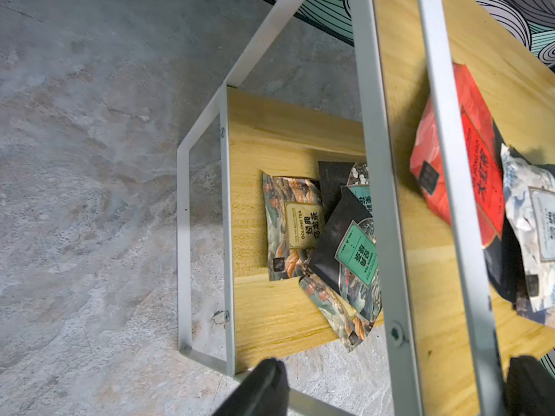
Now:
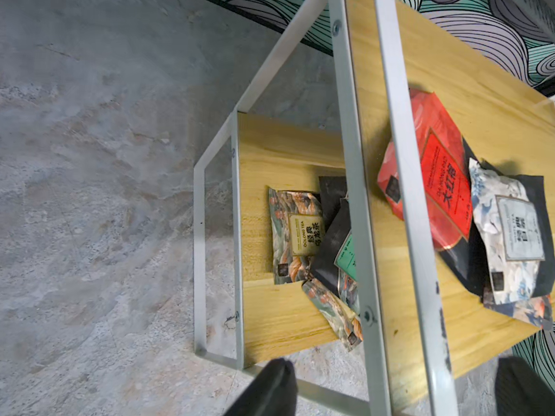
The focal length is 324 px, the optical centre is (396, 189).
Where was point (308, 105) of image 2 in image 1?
[302, 85]
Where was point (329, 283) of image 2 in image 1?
[329, 279]
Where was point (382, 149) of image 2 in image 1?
[411, 129]
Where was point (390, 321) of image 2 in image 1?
[422, 339]
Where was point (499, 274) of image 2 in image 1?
[534, 277]
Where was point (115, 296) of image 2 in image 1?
[88, 290]
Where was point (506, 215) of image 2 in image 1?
[540, 209]
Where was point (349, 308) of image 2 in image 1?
[350, 306]
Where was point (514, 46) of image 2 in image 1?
[518, 31]
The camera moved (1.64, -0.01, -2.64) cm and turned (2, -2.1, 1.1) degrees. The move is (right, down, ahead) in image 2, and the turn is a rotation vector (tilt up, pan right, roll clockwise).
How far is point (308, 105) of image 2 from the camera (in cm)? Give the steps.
In image 1: (302, 85)
Lens distortion: small, but non-square pixels can throw off triangulation
Estimated depth ~ 54.8 cm
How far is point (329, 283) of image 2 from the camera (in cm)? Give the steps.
In image 1: (329, 279)
Lens distortion: small, but non-square pixels can throw off triangulation
Estimated depth ~ 29.0 cm
